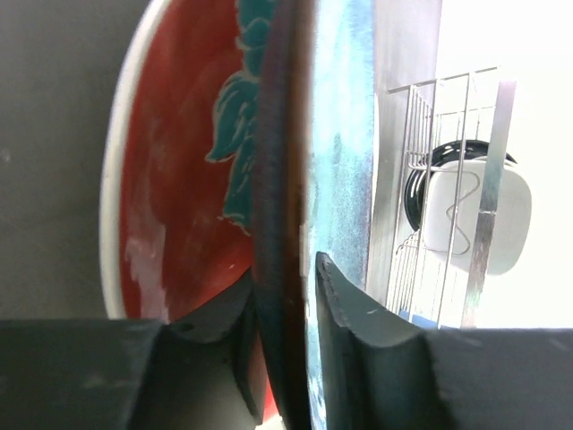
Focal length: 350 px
### Is the point at (405, 134) farther from the camera than the point at (70, 332)? (Y/N)
Y

### Need to know if the point at (293, 299) is further from the camera than the point at (483, 280). (Y/N)
N

### Give me the range from the camera to the point at (226, 21). Give it in centimetres.
About 11.7 centimeters

### Quick one: depth of the point at (134, 169)? Give it in centimetres.
About 8.9 centimeters

### Taking depth into account, what's the distance between the point at (483, 280) and the point at (405, 134)? Give it in centimetres.
About 21.4 centimeters

### The point at (98, 214): more than 5 centimeters from the lens or not? (Y/N)
Y

### Between the point at (293, 299) and the point at (98, 214), what's the distance? Give it in centimetres.
About 6.4 centimeters

